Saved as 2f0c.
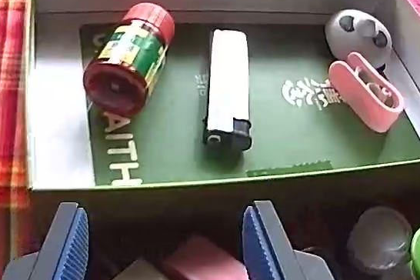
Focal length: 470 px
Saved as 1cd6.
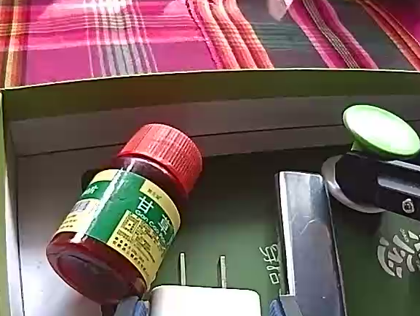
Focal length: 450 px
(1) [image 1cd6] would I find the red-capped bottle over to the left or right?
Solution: left
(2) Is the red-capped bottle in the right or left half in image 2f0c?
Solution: left
